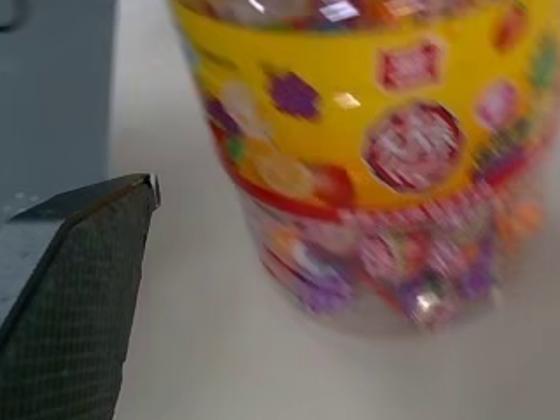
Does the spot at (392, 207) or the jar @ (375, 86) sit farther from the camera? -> the spot at (392, 207)
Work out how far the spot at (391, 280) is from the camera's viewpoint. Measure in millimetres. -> 242 millimetres
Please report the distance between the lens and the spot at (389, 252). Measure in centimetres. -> 23.0 centimetres
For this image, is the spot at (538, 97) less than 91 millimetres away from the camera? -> no
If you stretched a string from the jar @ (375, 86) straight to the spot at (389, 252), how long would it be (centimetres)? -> 6.9 centimetres
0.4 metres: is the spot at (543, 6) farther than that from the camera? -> no
